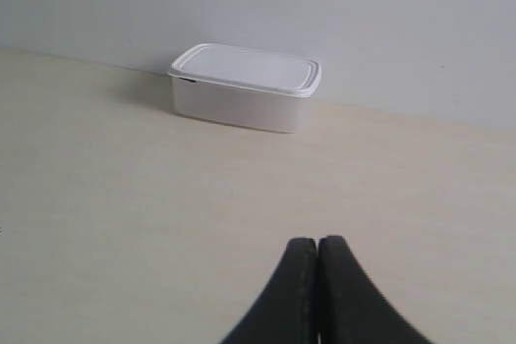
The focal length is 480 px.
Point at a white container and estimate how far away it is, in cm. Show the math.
Position in the image: (224, 84)
Edge pixels: (170, 75), (309, 98)
Size in the image = sqrt((309 - 170)^2 + (98 - 75)^2) = 141 px
True size: about 17.6 cm
Distance from the camera = focal length * true size / size in the image = 480 * 17.6 / 141 = 59.9 cm
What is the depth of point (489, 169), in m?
0.599
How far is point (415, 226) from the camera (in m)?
0.480
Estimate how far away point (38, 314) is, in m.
0.345
